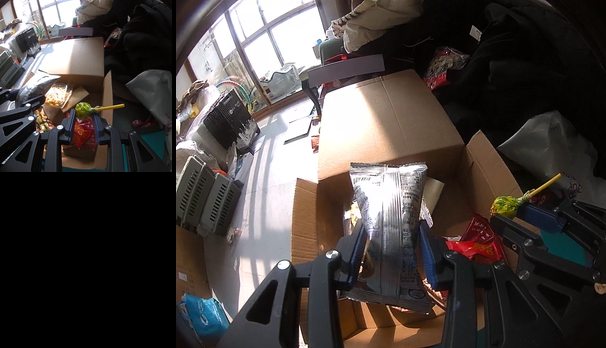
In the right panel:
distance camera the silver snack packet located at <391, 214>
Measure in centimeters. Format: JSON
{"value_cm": 9.9}
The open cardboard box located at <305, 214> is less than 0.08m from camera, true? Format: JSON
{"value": false}
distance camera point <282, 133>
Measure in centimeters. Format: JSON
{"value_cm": 117.6}
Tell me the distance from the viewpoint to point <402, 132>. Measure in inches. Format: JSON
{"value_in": 9.7}
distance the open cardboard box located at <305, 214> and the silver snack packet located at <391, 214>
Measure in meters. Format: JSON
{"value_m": 0.140}
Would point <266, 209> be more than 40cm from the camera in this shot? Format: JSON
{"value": true}
